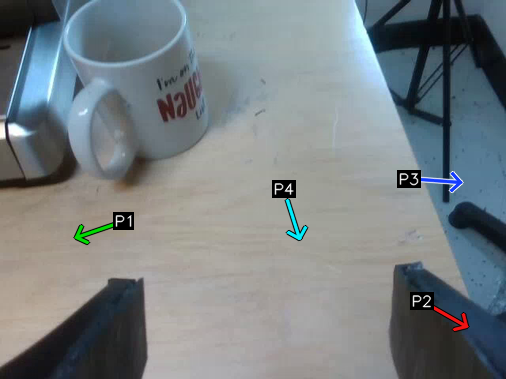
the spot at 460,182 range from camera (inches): 48.9
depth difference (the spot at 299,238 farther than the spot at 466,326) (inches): 9.7
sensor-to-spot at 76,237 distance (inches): 13.5
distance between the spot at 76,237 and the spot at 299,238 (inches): 6.2
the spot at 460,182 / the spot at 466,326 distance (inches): 49.3
